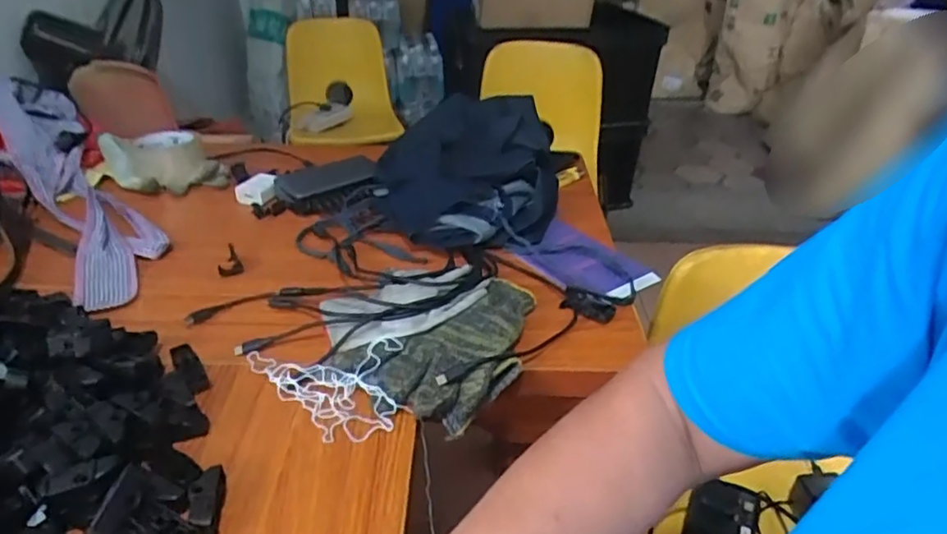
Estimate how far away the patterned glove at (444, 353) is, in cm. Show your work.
Opposite edges: (531, 293), (414, 414)
Real size ≈ 14.6 cm
Size in pixels = sqrt((531 - 414)^2 + (414 - 293)^2) = 168 px
Focal length ≈ 630 px
Depth = focal length * real size / size in pixels = 630 * 14.6 / 168 = 54.8 cm
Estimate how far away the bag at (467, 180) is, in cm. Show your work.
Opposite edges: (376, 171), (555, 171)
Real size ≈ 23.1 cm
Size in pixels = 555 - 376 = 179 px
Depth = focal length * real size / size in pixels = 630 * 23.1 / 179 = 81.3 cm
